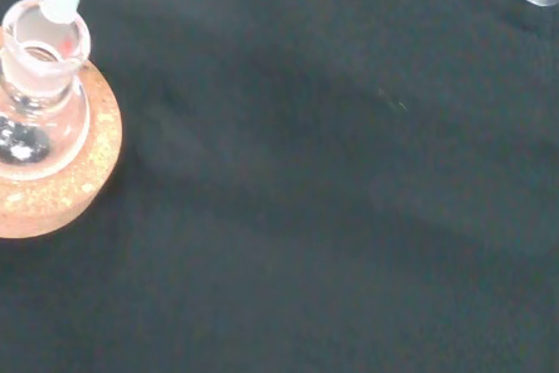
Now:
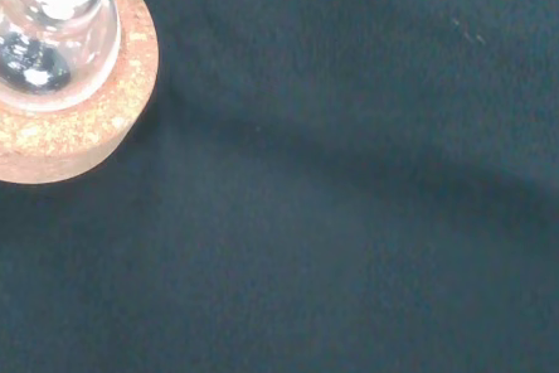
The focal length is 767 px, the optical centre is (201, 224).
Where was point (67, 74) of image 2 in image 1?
[45, 149]
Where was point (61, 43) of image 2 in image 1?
[40, 125]
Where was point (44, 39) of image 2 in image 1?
[27, 123]
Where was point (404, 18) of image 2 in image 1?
[336, 89]
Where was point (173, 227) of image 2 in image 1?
[135, 272]
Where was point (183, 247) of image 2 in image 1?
[143, 289]
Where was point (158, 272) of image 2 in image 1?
[122, 311]
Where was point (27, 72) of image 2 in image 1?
[13, 148]
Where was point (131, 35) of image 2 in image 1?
[99, 116]
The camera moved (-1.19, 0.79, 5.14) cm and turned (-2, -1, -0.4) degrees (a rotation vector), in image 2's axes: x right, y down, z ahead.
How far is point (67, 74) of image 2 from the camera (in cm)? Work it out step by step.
In image 1: (45, 149)
Lens distortion: small
With the camera's turn undone = (45, 149) rotated by (2, 1, 0.4) degrees = (59, 121)
Disparity in y = 121 - 74 = 47 px
Pixels from centre = 121 - 224 = -103 px
Depth = (focal length * move down - pixels from centre * move ahead) / disparity = (767 * 0.79 - (-103) * 5.14) / 47 = (605.93 - (-529.42)) / 47 = 1135.35 / 47 = 24.2 cm
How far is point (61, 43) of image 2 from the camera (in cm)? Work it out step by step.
In image 1: (40, 125)
Lens distortion: small
With the camera's turn undone = (40, 125) rotated by (2, 1, 0.4) degrees = (54, 97)
Disparity in y = 97 - 43 = 54 px
Pixels from centre = 97 - 224 = -127 px
Depth = (focal length * move down - pixels from centre * move ahead) / disparity = (767 * 0.79 - (-127) * 5.14) / 54 = (605.93 - (-652.78)) / 54 = 1258.71 / 54 = 23.3 cm
